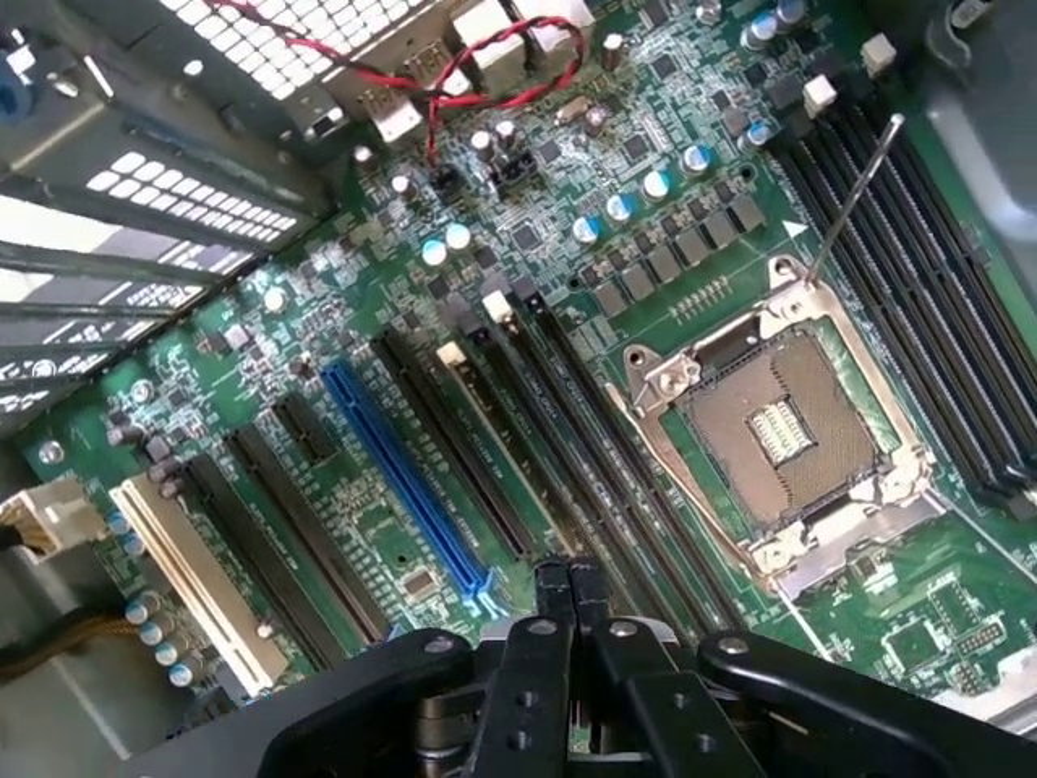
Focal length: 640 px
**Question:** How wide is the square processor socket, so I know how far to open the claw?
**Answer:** roughly 0.048 m

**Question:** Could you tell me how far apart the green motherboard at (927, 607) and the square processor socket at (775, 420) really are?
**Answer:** roughly 0.086 m

